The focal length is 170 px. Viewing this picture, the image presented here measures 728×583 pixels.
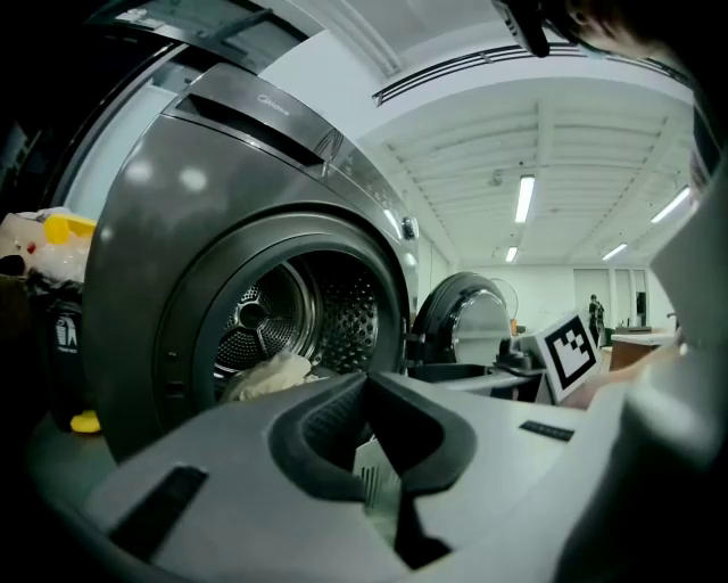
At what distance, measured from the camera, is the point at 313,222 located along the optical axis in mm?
205

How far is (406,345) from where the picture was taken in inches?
16.33

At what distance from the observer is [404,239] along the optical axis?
395 mm

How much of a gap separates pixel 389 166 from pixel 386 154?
0.175 meters

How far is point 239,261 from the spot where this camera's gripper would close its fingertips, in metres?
0.151

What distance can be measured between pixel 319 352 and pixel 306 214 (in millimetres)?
618

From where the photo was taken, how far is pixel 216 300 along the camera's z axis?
12.5cm

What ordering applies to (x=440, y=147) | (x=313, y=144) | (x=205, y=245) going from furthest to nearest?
(x=440, y=147) > (x=313, y=144) > (x=205, y=245)

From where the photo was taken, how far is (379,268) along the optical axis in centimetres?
33.9

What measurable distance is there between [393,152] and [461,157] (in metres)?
0.907

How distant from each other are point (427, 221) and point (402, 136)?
6.035 ft

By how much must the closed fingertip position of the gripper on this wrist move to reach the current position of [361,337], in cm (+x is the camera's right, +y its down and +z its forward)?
(-1.2, 10.8, 46.6)

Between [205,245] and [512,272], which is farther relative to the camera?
[512,272]

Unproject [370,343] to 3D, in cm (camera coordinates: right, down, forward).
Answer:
(2.6, 17.3, 54.7)

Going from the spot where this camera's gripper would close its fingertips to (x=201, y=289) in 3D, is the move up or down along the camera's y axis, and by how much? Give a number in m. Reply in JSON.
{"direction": "up", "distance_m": 0.054}

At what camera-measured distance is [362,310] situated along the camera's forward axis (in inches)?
23.30

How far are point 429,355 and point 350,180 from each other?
408 mm

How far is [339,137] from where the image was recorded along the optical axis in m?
0.217

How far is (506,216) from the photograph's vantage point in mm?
2650

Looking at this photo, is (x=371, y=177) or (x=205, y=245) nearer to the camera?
(x=205, y=245)

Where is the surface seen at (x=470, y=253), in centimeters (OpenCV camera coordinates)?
(330.1, -113.7, 470.4)

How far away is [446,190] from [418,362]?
303.5 cm

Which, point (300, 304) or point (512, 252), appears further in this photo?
point (512, 252)

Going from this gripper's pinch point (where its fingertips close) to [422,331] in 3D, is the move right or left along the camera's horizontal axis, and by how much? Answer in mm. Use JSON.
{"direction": "right", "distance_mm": 140}

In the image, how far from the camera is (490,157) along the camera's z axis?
61.90 inches

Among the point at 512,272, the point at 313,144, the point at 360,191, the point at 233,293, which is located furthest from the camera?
the point at 512,272

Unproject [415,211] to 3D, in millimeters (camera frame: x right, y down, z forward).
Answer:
(942, -1403, 2812)
